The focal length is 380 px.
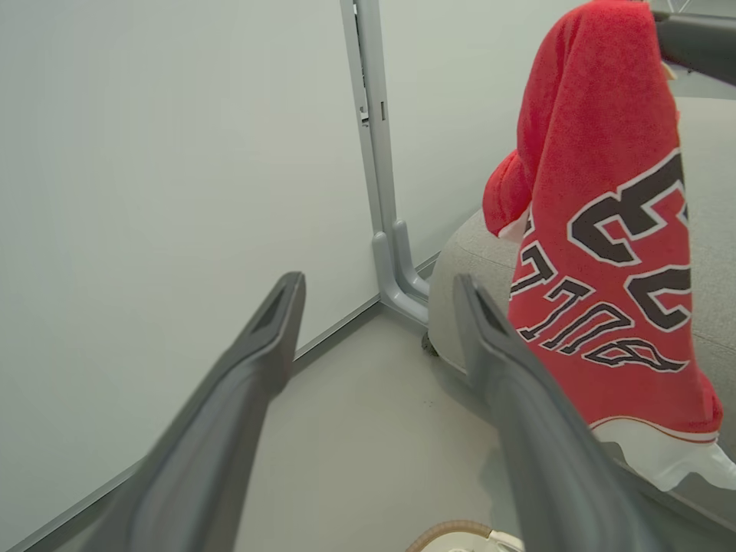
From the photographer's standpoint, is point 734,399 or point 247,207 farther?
point 247,207

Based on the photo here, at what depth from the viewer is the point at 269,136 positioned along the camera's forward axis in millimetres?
584

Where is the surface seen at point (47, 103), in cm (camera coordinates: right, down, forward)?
(-35.3, -19.0, 38.9)

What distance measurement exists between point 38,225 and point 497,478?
28.87 inches

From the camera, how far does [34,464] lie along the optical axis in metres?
0.513

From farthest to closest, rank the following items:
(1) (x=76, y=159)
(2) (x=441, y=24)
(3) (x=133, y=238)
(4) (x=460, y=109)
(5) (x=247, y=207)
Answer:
(4) (x=460, y=109)
(2) (x=441, y=24)
(5) (x=247, y=207)
(3) (x=133, y=238)
(1) (x=76, y=159)

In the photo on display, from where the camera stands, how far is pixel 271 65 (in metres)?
0.544

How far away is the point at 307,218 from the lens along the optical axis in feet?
2.268

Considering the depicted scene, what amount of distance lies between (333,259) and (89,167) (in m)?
0.440

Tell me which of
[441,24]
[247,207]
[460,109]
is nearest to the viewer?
[247,207]

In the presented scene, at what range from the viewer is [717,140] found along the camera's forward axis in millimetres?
686

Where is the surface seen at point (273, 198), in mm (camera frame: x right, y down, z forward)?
(-159, -133, 627)

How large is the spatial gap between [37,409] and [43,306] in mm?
152

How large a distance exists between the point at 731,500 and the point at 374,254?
26.36 inches

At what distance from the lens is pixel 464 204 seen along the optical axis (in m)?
1.029

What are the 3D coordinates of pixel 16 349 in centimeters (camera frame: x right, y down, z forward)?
(-44.0, 9.2, 45.2)

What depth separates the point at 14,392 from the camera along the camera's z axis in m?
0.466

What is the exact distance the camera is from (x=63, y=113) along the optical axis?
40.2 centimetres

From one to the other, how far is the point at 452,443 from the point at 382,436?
0.125m

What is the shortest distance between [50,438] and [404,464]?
53.5 cm

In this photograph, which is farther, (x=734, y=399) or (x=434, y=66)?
(x=434, y=66)

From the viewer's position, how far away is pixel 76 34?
38.2cm

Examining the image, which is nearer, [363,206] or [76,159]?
[76,159]
